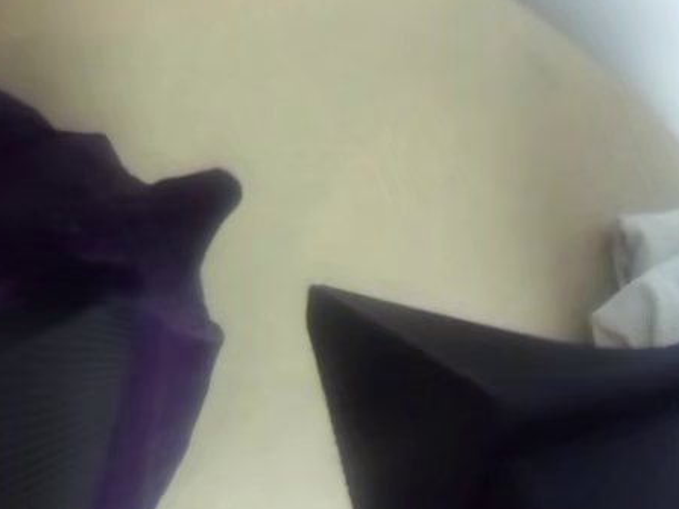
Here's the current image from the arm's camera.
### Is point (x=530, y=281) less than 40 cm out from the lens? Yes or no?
yes

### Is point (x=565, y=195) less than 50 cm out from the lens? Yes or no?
yes

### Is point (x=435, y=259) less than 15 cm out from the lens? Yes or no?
no

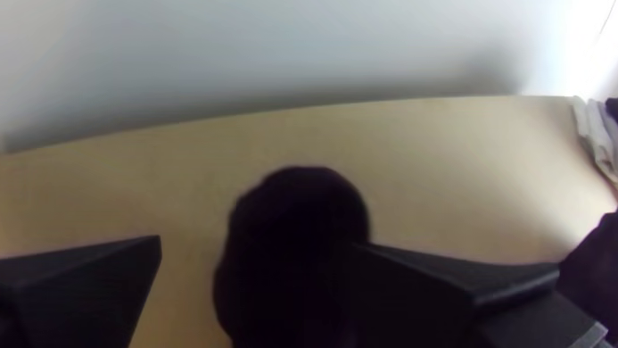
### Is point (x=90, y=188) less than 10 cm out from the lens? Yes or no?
no

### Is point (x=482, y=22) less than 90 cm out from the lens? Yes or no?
yes

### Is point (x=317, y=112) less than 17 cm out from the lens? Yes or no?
no

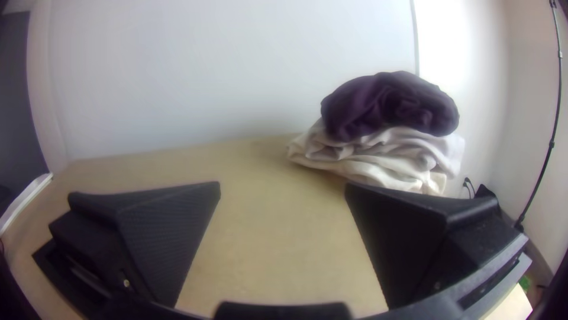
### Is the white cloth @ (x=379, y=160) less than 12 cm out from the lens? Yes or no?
no

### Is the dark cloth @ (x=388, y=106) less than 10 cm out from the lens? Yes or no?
no

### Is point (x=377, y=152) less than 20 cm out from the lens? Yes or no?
no

